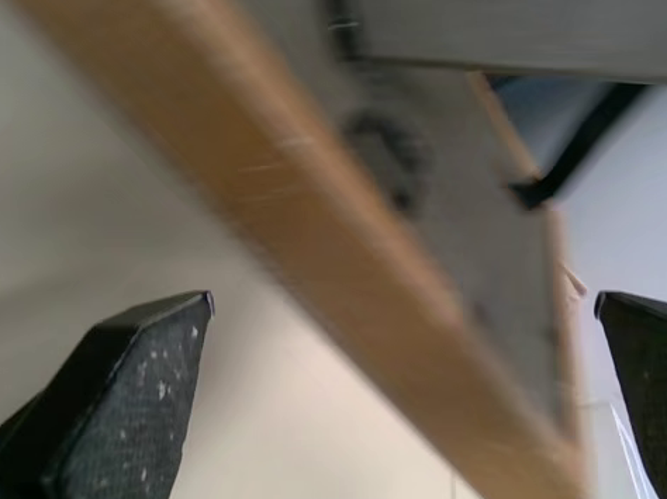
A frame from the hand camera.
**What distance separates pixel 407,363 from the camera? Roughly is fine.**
10 centimetres

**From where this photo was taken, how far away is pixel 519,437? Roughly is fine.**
11 centimetres

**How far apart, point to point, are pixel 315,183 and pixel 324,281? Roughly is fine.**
2 centimetres

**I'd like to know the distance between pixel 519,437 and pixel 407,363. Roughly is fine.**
3 centimetres

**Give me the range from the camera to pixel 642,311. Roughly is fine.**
8 centimetres

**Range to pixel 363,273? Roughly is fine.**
9 centimetres

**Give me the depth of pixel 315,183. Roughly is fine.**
8 centimetres

